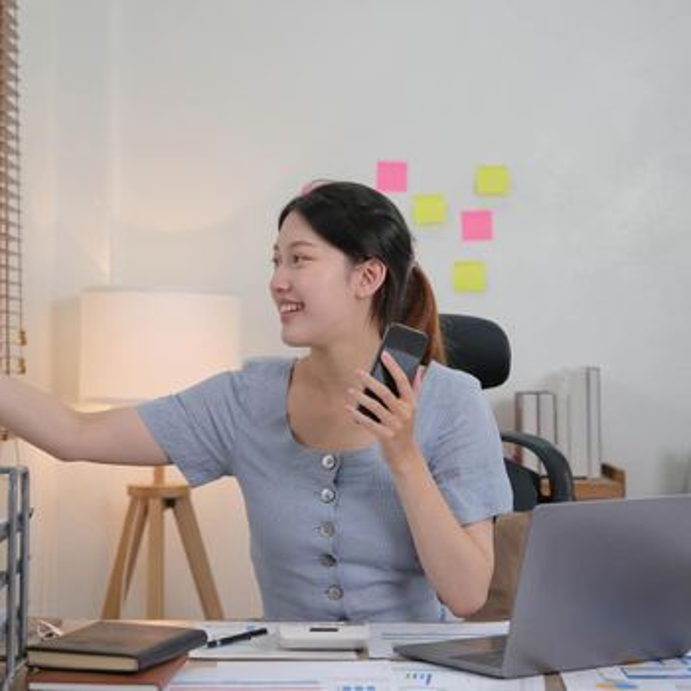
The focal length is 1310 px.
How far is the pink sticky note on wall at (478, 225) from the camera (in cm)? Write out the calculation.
Opposite edges: (460, 225), (492, 225)
Physical span across the line of sight ≈ 10.2 cm
Apparent span = 492 − 460 = 32 px
Distance = focal length × physical span / apparent span = 1310 × 10.2 / 32 = 417.6 cm
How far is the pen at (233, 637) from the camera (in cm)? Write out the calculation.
Opposite edges: (205, 646), (267, 629)
Physical span across the line of sight ≈ 8.5 cm
Apparent span = √((267 − 205)² + (646 − 629)²) = 64 px
Distance = focal length × physical span / apparent span = 1310 × 8.5 / 64 = 174.0 cm
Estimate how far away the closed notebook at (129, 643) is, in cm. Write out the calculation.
Opposite edges: (32, 643), (197, 649)
Physical span across the line of sight ≈ 19.0 cm
Apparent span = √((197 − 32)² + (649 − 643)²) = 165 px
Distance = focal length × physical span / apparent span = 1310 × 19.0 / 165 = 150.8 cm
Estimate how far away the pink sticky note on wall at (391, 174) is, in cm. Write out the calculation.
Opposite edges: (391, 160), (391, 193)
Physical span across the line of sight ≈ 10.3 cm
Apparent span = 193 − 160 = 33 px
Distance = focal length × physical span / apparent span = 1310 × 10.3 / 33 = 408.9 cm
